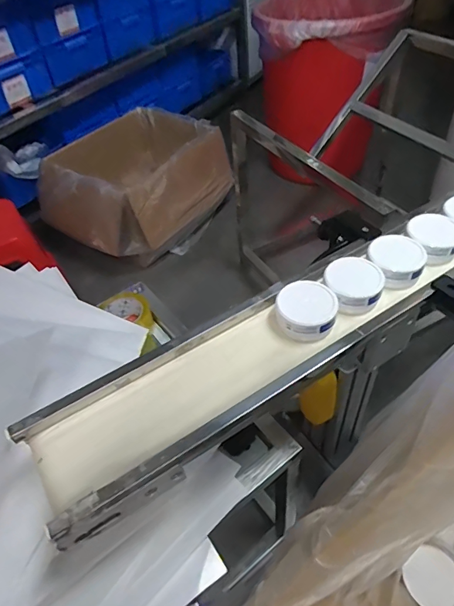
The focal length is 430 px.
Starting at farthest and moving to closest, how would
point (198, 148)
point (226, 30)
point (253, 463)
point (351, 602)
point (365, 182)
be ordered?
point (226, 30), point (365, 182), point (198, 148), point (253, 463), point (351, 602)

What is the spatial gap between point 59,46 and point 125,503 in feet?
5.023

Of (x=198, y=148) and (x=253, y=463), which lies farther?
(x=198, y=148)

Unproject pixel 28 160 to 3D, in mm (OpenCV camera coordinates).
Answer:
(-786, -563, 1693)

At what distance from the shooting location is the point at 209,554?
536 millimetres

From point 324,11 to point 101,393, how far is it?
5.979 ft

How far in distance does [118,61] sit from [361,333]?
1609 millimetres

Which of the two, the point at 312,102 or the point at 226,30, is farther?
the point at 226,30

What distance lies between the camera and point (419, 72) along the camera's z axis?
1.331 metres

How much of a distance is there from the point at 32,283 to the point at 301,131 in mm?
1152

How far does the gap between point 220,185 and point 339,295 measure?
3.705ft

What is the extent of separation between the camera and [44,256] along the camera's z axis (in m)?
1.342

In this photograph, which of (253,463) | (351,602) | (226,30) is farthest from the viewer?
(226,30)

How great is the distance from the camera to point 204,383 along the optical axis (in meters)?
0.509

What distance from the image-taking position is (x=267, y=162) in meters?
1.794

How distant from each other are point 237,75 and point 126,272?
4.766ft

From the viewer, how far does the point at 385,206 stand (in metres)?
0.779

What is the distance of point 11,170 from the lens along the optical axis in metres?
1.633

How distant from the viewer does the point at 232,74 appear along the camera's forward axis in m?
2.304

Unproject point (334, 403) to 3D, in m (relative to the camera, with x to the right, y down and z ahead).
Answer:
(0.182, 0.169, 0.722)

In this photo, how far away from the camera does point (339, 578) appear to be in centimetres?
39.9

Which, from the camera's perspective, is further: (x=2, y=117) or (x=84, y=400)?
(x=2, y=117)

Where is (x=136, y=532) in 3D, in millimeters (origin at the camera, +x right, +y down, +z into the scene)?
(-118, 298, 555)
